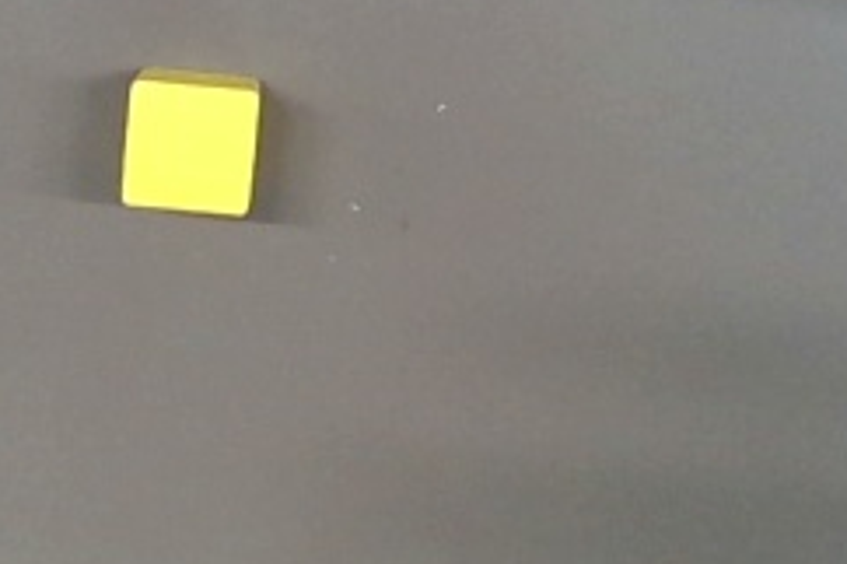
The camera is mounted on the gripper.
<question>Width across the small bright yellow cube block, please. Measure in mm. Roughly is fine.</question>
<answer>about 50 mm</answer>
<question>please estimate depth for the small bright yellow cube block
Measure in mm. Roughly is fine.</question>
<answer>about 520 mm</answer>
